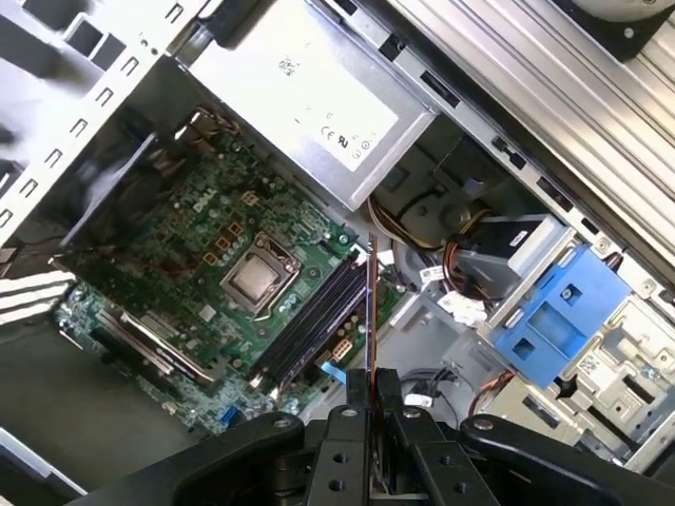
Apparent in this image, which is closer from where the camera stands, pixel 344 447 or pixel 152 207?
pixel 344 447

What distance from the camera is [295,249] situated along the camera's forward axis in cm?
39.6

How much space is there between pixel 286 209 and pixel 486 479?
31.9 centimetres

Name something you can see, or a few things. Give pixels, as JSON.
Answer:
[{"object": "stick", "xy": [370, 300]}]

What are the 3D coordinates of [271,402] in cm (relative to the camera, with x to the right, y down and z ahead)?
(-6.5, 14.1, 40.4)

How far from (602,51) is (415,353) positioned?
1.145 ft

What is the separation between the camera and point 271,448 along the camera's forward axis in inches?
3.94

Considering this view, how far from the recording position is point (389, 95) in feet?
0.813

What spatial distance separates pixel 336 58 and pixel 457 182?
201 millimetres

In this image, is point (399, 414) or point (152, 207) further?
point (152, 207)

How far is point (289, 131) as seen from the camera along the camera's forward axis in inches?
9.75

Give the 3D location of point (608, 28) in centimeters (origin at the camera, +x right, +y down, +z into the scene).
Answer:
(25.8, -21.9, 39.5)

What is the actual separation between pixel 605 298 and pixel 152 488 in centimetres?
26.1

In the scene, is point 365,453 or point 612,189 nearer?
point 365,453

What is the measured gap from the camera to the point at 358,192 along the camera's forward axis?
0.825 ft

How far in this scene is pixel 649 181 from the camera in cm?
41.4

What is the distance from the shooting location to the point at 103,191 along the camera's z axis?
0.248m

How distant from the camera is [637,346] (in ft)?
0.852
